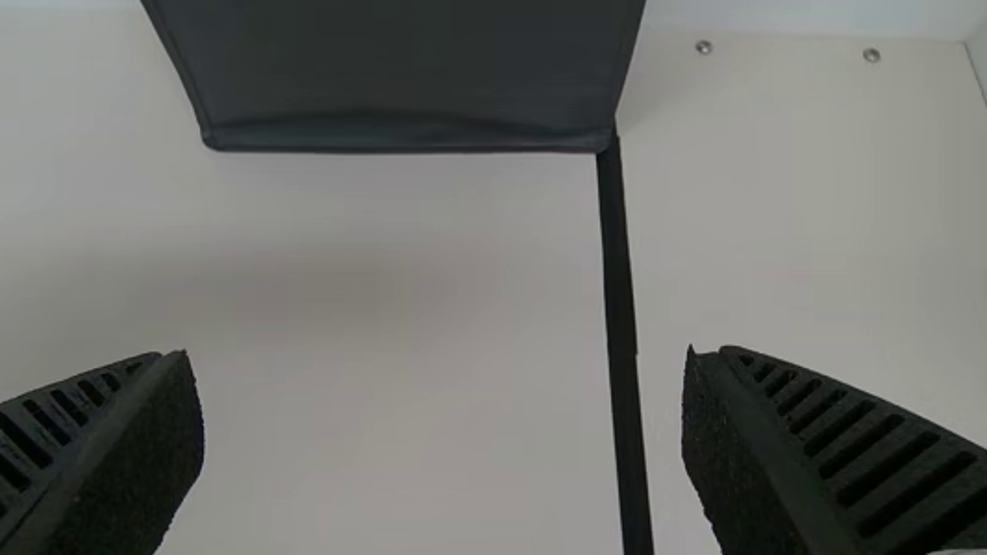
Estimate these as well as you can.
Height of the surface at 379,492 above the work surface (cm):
0.0
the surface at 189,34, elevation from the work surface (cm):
10.2
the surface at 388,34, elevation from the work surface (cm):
11.5
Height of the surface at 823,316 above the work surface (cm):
0.0
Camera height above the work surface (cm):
43.0
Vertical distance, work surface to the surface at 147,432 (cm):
33.4
